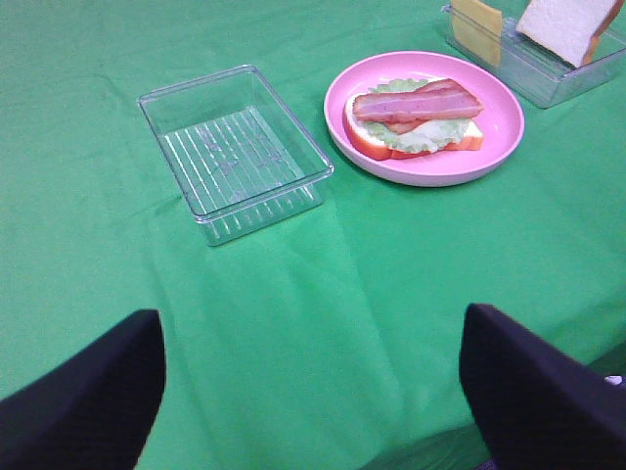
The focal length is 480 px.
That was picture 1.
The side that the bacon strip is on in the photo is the right.
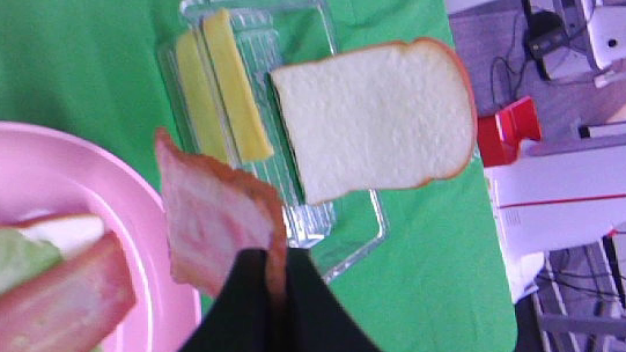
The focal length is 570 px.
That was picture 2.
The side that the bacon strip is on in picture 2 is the left.
